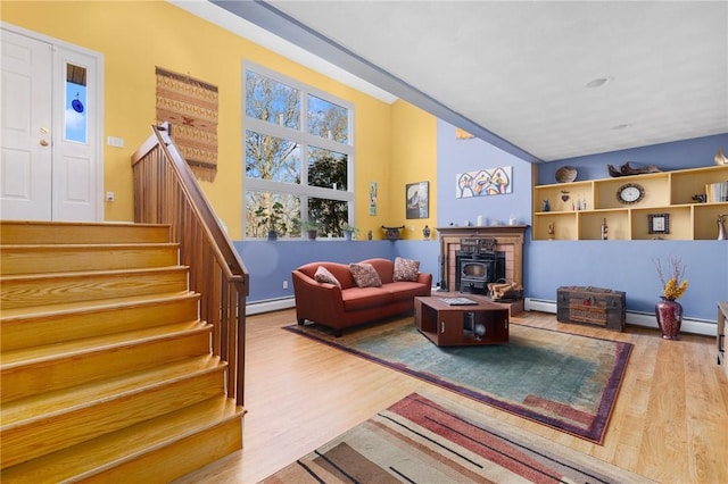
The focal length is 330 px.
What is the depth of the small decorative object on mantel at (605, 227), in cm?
503.5
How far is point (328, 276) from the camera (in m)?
4.20
